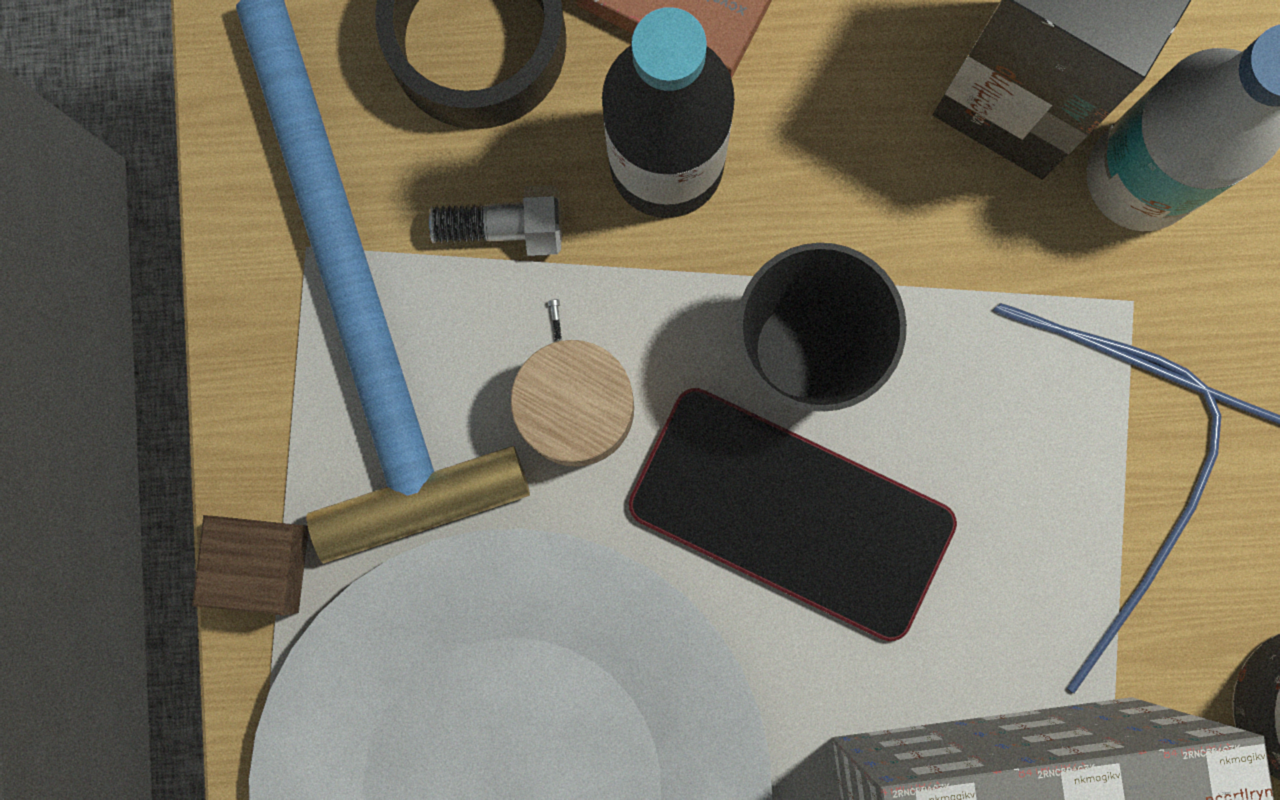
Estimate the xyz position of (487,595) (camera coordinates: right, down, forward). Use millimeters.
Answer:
(-77, 99, 977)

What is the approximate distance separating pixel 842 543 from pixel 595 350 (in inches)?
6.36

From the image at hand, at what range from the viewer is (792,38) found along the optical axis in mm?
1011

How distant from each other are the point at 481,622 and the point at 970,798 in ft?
1.001

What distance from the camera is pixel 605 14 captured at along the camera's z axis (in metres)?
1.002

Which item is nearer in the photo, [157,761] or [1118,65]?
[1118,65]

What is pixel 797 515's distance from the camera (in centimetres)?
98.1

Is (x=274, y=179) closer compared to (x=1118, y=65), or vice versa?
(x=1118, y=65)

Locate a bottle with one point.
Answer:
[667, 116]

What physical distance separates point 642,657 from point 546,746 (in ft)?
0.218

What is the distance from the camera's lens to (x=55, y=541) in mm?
1531

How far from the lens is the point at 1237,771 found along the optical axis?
2.507 feet

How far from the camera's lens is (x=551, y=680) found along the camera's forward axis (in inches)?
38.57

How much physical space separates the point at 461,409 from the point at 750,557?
0.167 metres

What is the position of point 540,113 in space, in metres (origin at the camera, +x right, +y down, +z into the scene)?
(-0.052, -0.150, 1.009)

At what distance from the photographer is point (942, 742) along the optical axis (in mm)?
891

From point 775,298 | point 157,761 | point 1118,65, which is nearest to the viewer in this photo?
point 1118,65

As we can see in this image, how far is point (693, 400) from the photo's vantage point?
3.236ft
